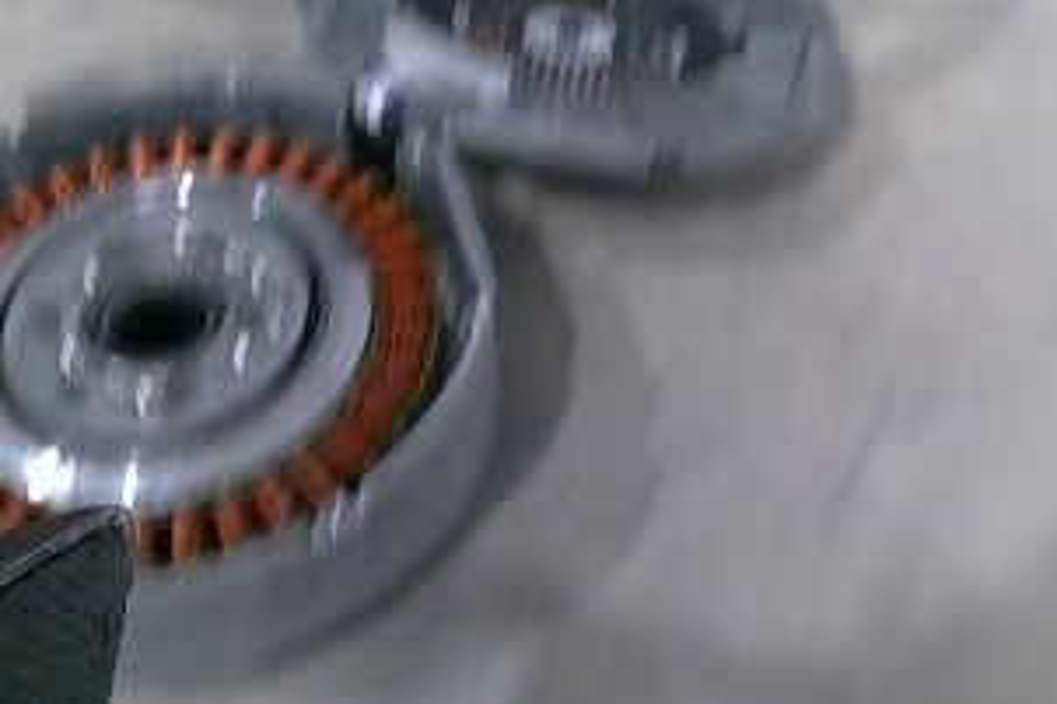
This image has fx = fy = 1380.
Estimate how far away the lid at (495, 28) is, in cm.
23.1
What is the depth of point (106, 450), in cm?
18.3
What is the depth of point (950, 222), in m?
0.216
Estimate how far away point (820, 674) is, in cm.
17.6
